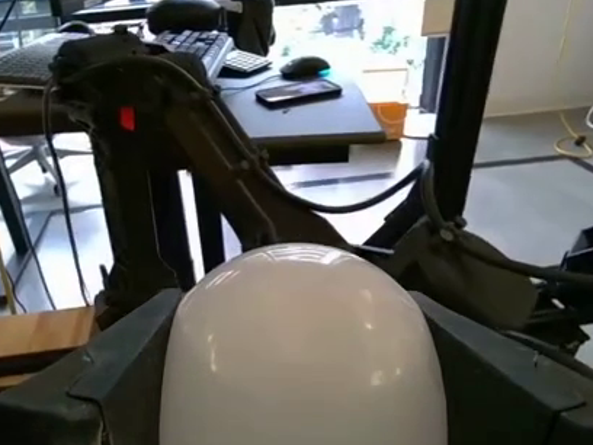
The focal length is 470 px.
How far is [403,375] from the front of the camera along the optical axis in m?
0.082

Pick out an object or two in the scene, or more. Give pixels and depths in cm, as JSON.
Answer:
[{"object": "lightbulb", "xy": [303, 359], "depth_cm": 7.9}]

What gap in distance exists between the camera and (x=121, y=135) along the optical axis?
0.361m

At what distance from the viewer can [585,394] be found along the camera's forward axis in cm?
6.6

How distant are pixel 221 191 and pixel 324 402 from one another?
27.2cm

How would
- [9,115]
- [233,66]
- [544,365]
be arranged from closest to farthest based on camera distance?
[544,365]
[9,115]
[233,66]

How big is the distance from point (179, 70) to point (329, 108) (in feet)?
0.978

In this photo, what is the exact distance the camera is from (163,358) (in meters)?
0.088

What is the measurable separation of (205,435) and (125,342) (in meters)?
0.021

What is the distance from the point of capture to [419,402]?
0.082m

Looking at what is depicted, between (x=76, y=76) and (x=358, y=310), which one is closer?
(x=358, y=310)

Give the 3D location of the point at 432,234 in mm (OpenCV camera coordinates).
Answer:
(84, 8, 308)

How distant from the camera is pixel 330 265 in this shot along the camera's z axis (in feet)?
0.311

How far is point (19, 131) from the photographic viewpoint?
514 millimetres

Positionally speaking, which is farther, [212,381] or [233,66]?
[233,66]

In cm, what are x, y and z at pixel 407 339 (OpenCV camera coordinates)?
(1.9, 2.1, 8.7)

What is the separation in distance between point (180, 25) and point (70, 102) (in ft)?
1.281

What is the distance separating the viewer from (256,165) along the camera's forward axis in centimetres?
33.7
